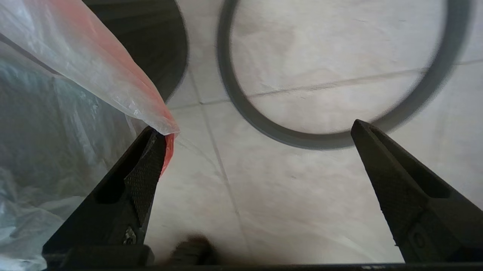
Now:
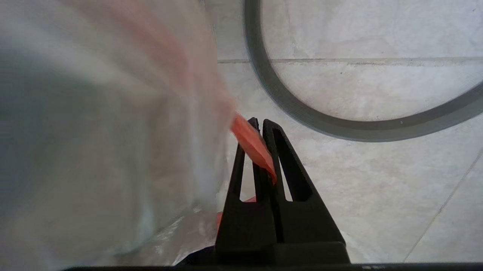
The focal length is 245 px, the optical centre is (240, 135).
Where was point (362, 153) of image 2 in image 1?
[339, 160]
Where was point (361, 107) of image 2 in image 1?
[327, 122]
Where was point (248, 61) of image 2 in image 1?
[229, 99]
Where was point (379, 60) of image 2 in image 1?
[329, 84]
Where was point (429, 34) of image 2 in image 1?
[359, 60]
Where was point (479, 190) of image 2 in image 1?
[450, 178]
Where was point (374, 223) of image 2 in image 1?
[371, 224]
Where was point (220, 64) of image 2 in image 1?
[208, 105]
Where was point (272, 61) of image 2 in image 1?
[248, 96]
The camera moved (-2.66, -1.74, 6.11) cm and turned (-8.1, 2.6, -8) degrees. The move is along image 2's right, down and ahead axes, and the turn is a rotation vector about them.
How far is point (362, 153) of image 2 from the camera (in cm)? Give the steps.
Match in image 1: (339, 160)
Lens distortion: small
Corrected for the turn = (339, 160) rotated by (8.1, -2.6, 8) degrees = (324, 138)
Shift in x = 324 - 362 = -38 px
Pixels from centre = 324 - 240 = 84 px
Depth = (focal length * move right - pixels from centre * move ahead) / shift = (245 * (-2.66) - 84 * 6.11) / (-38) = (-651.7 - 513.24) / (-38) = -1164.94 / (-38) = 30.7 cm
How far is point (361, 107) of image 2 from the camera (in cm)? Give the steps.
Match in image 1: (327, 122)
Lens distortion: small
Corrected for the turn = (327, 122) rotated by (8.1, -2.6, 8) degrees = (319, 99)
Shift in x = 319 - 361 = -42 px
Pixels from centre = 319 - 240 = 79 px
Depth = (focal length * move right - pixels from centre * move ahead) / shift = (245 * (-2.66) - 79 * 6.11) / (-42) = (-651.7 - 482.69) / (-42) = -1134.39 / (-42) = 27.0 cm
